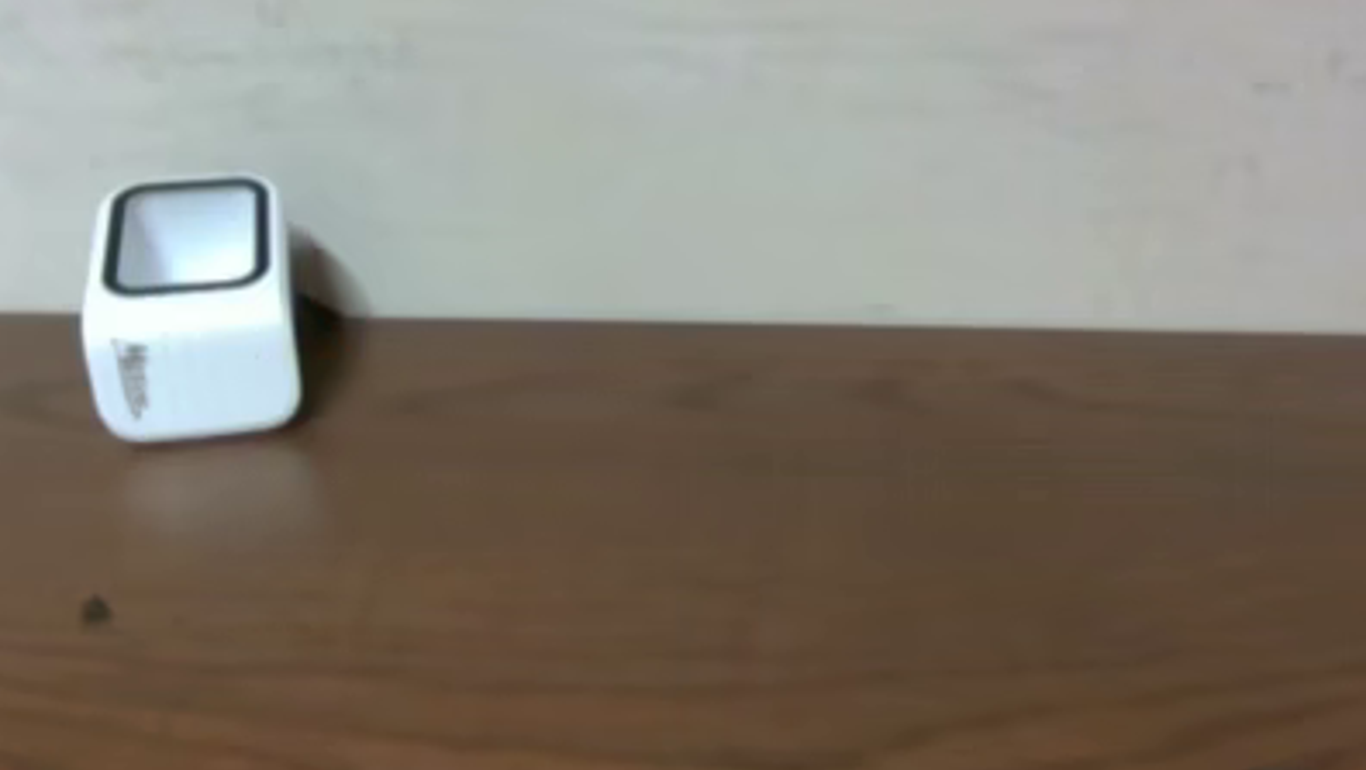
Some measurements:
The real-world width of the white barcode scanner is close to 8.5 cm.
